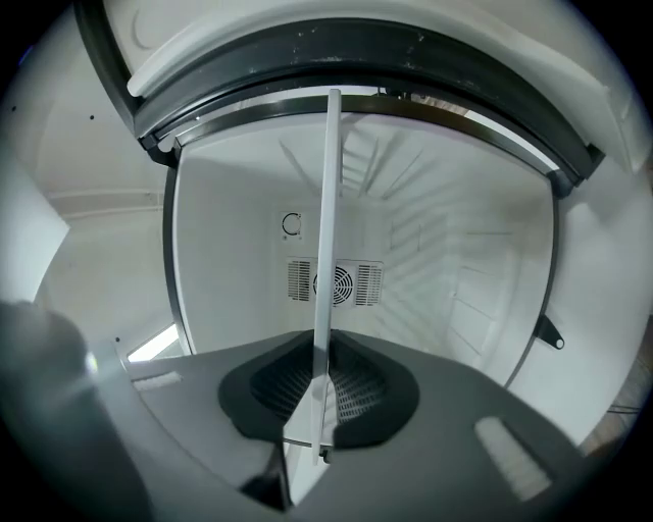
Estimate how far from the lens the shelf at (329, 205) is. 9.6 cm
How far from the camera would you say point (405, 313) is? 31.1 cm
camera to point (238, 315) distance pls 21.9 cm
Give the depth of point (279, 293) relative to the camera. 33.4 cm
